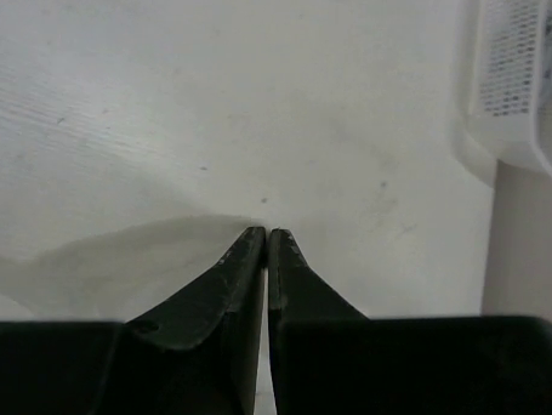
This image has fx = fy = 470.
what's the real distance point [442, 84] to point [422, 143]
Approximately 0.100 m

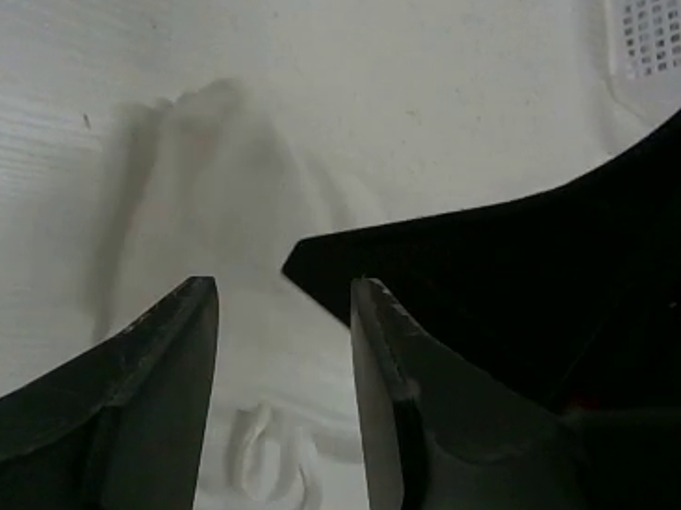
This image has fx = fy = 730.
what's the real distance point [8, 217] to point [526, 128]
Approximately 0.380 m

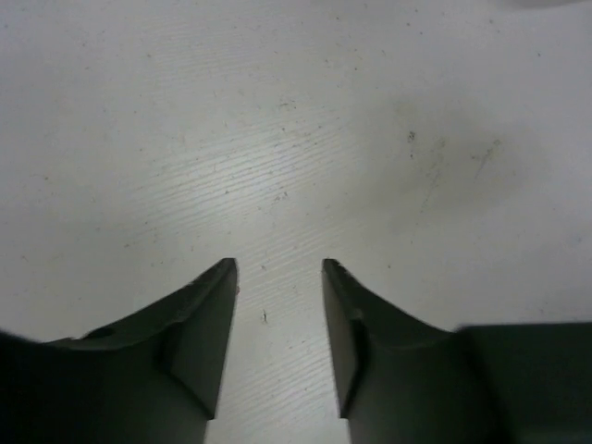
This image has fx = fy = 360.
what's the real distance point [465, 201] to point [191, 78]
Approximately 0.256 m

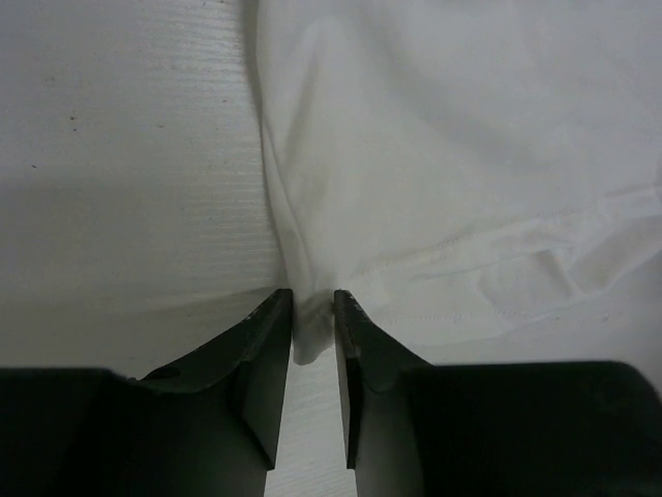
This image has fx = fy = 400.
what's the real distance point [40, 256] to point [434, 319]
Approximately 0.159 m

